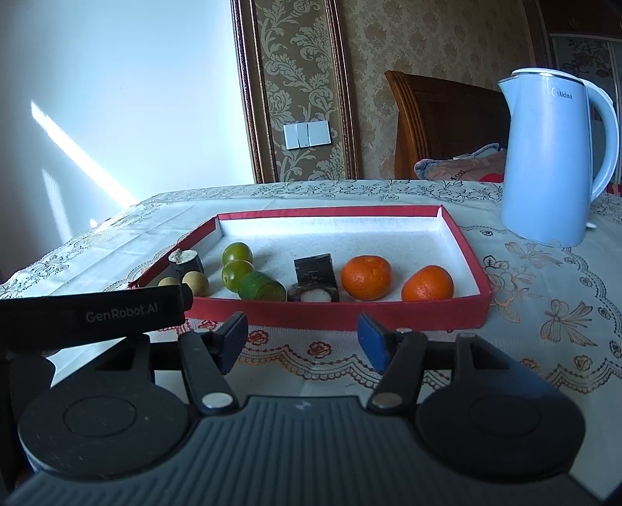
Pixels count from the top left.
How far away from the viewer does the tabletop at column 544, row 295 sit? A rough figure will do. 8 inches
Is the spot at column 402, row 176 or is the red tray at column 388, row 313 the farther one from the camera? the spot at column 402, row 176
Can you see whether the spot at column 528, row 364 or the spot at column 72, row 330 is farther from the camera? the spot at column 528, row 364
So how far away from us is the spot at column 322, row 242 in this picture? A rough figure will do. 14 inches
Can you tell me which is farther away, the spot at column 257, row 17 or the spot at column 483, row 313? the spot at column 257, row 17
